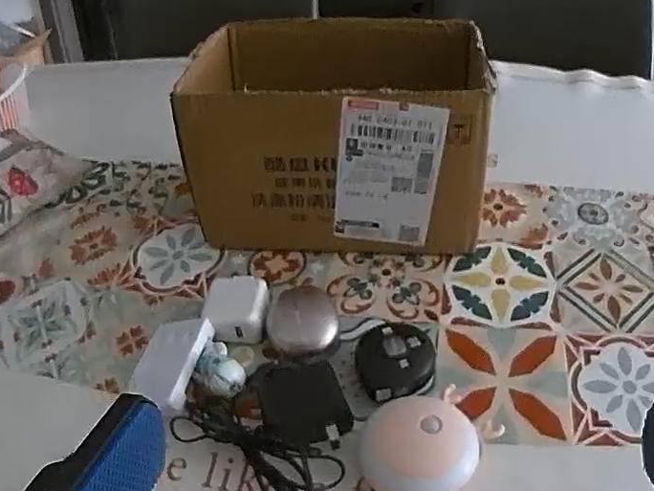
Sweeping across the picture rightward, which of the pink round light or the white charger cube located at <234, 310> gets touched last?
the pink round light
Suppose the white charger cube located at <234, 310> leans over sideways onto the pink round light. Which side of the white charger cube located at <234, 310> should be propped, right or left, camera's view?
right
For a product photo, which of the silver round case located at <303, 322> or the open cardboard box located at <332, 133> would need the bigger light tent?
the open cardboard box
